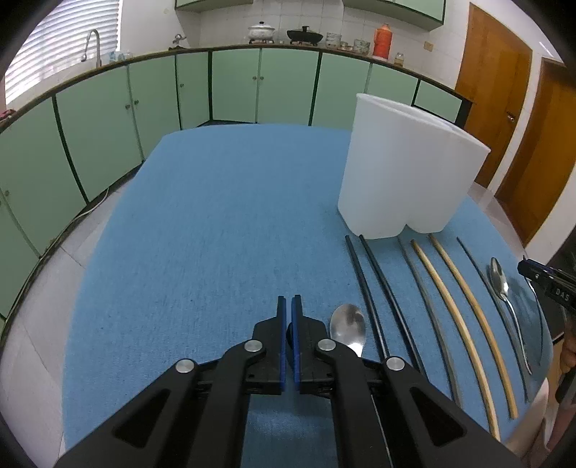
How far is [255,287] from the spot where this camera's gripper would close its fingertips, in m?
0.034

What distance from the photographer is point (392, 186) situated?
0.496ft

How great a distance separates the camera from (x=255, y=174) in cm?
25.4

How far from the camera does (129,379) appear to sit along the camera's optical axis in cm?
9.4

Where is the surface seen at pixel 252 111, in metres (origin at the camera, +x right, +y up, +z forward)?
(-0.299, 1.124, 1.611)

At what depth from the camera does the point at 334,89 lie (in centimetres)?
129.6

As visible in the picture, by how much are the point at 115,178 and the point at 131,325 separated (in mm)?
1346

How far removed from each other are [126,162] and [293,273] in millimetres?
1415

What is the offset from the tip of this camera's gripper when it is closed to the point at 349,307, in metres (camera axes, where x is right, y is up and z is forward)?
(0.041, -0.007, 0.008)

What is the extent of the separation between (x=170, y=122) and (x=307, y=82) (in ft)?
3.449

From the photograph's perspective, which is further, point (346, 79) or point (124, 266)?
point (346, 79)

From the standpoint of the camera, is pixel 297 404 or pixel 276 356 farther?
pixel 297 404

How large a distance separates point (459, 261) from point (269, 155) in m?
0.280

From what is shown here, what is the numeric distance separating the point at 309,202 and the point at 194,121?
182.6cm

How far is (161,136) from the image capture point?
1234 mm

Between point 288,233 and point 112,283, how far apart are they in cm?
16.1

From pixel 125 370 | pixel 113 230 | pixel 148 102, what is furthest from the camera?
pixel 148 102

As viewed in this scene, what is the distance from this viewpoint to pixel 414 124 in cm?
11.0

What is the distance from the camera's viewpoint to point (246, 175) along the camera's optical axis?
0.250 metres

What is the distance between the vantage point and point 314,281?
16.3 cm

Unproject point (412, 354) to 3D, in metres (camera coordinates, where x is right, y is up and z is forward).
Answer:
(0.088, -0.078, 0.124)

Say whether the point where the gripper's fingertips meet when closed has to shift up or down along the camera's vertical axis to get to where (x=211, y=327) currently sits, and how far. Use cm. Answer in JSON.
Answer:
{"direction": "down", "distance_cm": 1.9}

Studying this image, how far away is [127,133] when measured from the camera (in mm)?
926

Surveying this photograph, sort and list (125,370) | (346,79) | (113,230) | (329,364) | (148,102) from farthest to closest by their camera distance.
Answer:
(346,79) → (148,102) → (113,230) → (125,370) → (329,364)

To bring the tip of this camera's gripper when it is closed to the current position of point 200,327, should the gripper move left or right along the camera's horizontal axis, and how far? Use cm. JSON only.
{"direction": "left", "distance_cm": 5.7}

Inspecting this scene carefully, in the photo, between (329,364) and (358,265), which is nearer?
(329,364)

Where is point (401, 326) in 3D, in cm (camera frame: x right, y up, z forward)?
(8.4, -6.0, 13.9)
